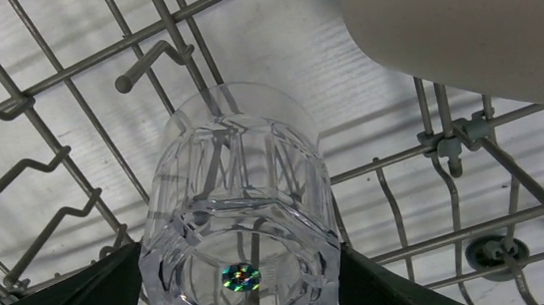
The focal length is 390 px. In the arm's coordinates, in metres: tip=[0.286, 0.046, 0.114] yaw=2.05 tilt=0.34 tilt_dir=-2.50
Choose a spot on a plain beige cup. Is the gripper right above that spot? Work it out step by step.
Plain beige cup: pixel (450, 11)
Where the gripper would land: (234, 243)
Error right in the picture ≈ 0.056 m
Error up in the picture ≈ 0.081 m
Picture right, in the arm's axes = (cos(yaw), sin(yaw)) = (cos(2.05), sin(2.05)) = (-0.461, 0.887)
Picture up, in the arm's axes = (-sin(yaw), cos(yaw)) = (-0.887, -0.461)
Move = error right · picture right + error up · picture up = 0.056 · (-0.461, 0.887) + 0.081 · (-0.887, -0.461) = (-0.098, 0.012) m
Goal = tip + move = (0.286, 0.046) + (-0.098, 0.012) = (0.188, 0.058) m
Length of the move = √((-0.098)² + 0.012²) = 0.099 m
Lined up (within 0.02 m)? 0.099 ≥ 0.02, so no
